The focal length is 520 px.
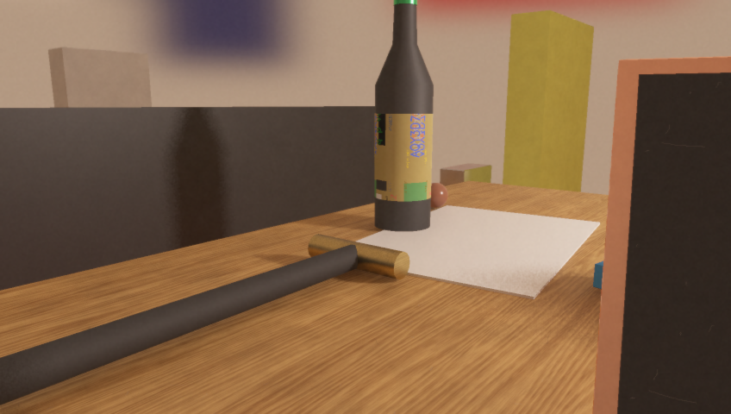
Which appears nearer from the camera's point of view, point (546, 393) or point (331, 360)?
point (546, 393)

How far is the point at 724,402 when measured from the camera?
205 mm

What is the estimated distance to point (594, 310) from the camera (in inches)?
16.70

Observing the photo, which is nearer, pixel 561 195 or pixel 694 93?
pixel 694 93

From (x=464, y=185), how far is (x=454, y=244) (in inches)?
18.69

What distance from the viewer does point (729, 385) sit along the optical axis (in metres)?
0.206

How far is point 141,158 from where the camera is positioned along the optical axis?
77.3 centimetres

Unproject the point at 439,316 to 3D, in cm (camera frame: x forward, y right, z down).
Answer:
(41.4, 5.8, 8.6)

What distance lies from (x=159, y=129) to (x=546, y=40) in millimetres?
2312

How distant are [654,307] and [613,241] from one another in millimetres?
32

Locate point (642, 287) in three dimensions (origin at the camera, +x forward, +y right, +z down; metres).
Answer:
(0.225, 0.120, 0.035)

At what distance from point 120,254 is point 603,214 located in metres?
0.726

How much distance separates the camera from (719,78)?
0.237m

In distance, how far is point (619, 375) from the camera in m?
0.220

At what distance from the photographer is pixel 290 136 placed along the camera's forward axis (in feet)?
3.276

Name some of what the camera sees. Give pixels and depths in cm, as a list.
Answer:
- hammer (188, 315): 36.3 cm
- bottle (403, 130): 65.1 cm
- ball (438, 195): 81.1 cm

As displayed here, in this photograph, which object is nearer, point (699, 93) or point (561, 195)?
point (699, 93)

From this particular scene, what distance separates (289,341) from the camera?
0.370 metres
